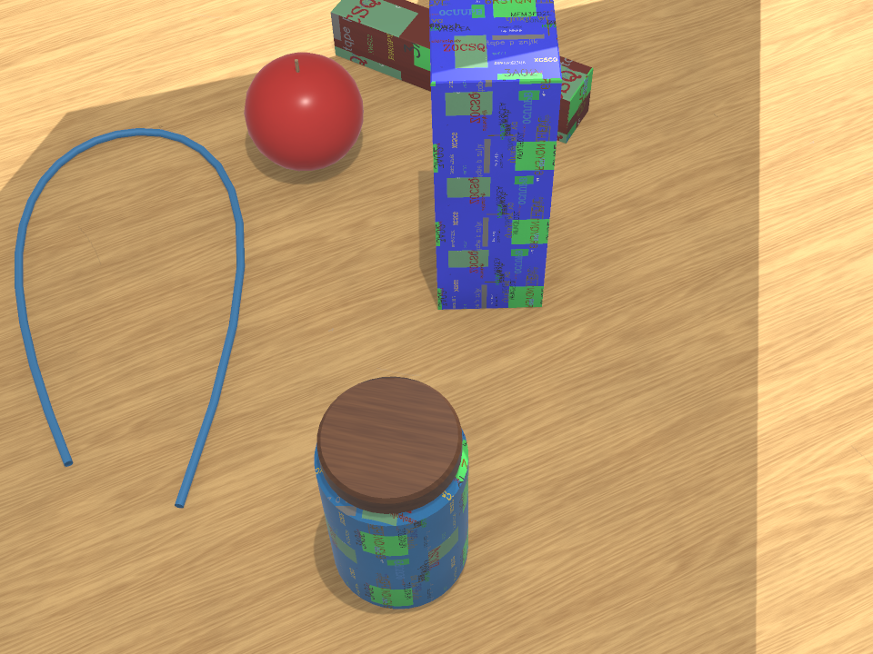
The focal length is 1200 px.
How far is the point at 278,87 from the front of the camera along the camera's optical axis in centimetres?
82.1

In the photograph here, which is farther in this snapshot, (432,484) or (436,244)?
(436,244)

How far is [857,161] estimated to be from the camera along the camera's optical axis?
87.2 centimetres

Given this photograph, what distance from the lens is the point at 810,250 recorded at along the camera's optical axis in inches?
32.54

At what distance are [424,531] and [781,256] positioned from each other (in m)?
0.360

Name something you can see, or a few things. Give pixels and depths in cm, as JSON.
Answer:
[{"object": "box", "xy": [493, 148], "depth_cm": 67.6}]

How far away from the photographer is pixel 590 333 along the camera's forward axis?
31.12 inches

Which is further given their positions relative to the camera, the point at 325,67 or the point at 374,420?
the point at 325,67

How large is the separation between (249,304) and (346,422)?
23.2cm

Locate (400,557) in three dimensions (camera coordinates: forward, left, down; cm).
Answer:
(62.1, 1.9, 11.9)

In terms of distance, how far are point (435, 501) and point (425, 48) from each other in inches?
16.29

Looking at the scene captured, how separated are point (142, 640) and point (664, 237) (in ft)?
1.417

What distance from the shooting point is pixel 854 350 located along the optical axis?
779 millimetres

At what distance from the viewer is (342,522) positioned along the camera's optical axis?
60.8cm

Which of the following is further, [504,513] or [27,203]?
[27,203]

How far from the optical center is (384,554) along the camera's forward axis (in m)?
0.619

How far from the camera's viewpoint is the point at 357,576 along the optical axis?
656mm

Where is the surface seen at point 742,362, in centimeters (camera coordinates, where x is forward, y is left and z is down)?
(77.5, -19.7, 2.3)
